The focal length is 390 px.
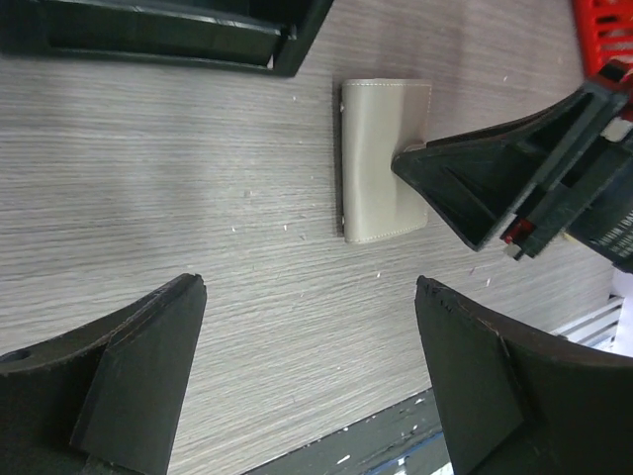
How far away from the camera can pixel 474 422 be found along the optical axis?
95 mm

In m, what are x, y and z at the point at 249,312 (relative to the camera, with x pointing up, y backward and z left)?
(-0.045, -0.243, 0.042)

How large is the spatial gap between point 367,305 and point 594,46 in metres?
0.35

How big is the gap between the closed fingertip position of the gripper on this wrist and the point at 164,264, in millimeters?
97

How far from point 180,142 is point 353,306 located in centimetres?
16.9

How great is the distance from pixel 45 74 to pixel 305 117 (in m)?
0.13

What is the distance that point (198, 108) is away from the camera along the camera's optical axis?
0.656ft

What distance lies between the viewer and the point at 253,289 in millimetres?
241

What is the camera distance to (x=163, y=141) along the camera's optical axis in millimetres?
194

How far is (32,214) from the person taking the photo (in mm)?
169

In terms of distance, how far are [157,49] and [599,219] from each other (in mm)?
216

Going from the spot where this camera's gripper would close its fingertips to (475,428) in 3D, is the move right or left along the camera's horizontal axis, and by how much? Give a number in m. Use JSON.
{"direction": "right", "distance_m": 0.042}

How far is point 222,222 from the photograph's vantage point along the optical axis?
220 millimetres

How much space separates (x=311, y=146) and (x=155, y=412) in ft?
0.59

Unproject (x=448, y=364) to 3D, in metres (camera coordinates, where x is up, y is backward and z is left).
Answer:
(-0.036, -0.112, -0.038)

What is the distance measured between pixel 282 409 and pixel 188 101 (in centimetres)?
21.1

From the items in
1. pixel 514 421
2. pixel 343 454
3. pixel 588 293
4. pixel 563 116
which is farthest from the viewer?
pixel 588 293

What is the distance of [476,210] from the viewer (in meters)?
0.22

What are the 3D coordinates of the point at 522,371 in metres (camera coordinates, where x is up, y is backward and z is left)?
(-0.025, -0.073, -0.039)

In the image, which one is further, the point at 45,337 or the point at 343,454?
the point at 343,454

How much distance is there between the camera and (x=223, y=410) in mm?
247

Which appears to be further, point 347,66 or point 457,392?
point 347,66

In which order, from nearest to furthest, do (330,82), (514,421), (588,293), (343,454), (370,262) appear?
(514,421) < (330,82) < (370,262) < (343,454) < (588,293)

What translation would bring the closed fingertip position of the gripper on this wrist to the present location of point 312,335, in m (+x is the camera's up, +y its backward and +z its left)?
(-0.050, -0.127, 0.001)

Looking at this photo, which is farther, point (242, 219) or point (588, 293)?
point (588, 293)

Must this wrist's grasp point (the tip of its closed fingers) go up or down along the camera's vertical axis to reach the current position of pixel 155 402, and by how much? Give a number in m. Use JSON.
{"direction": "down", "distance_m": 0.025}

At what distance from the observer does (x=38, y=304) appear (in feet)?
0.58
